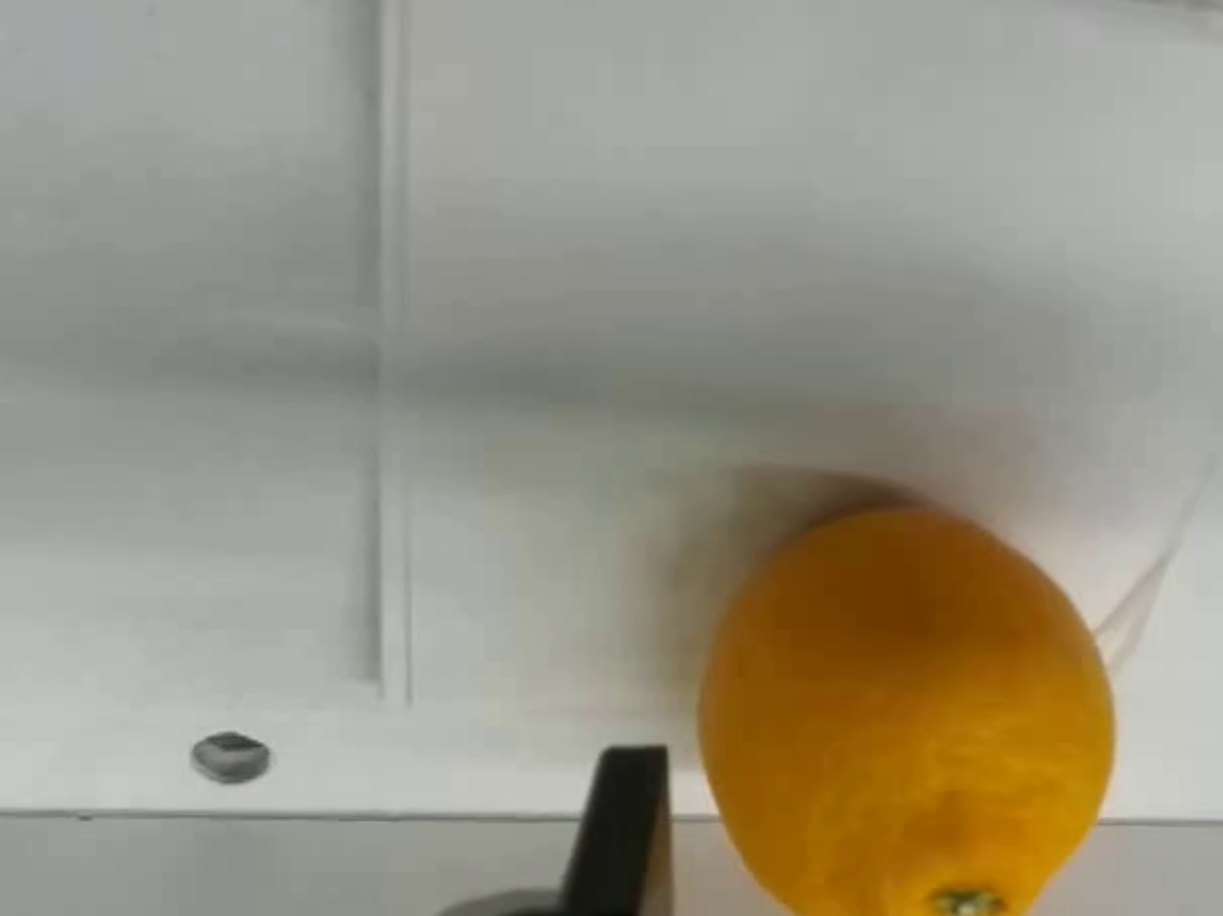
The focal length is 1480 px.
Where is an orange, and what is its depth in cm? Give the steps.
Pixel: (905, 711)
Edges: (736, 597), (1065, 858)
Size in pixels = √((1065 − 736)² + (858 − 597)²) = 420 px
True size ≈ 5.9 cm
Depth = focal length × true size / size in pixels = 1480 × 5.9 / 420 = 20.8 cm
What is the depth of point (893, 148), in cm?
19.3
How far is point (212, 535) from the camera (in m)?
0.221
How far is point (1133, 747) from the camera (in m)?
0.283
